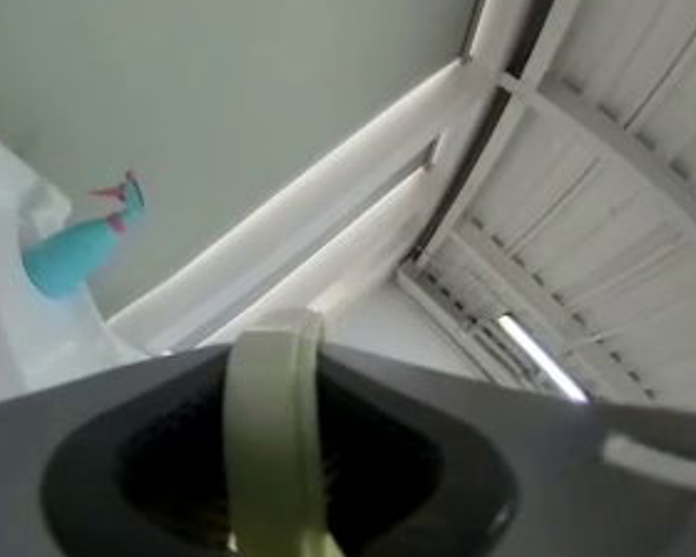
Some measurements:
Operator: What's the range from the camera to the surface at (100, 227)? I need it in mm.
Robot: ~433 mm
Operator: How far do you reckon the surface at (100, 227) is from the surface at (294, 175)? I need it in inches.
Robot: ~41.3 in
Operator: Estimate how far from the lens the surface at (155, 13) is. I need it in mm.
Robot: ~494 mm
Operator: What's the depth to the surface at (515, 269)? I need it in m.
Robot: ~3.397 m
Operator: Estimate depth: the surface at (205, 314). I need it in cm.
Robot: ~140.0 cm
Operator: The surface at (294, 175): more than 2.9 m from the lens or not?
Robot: No
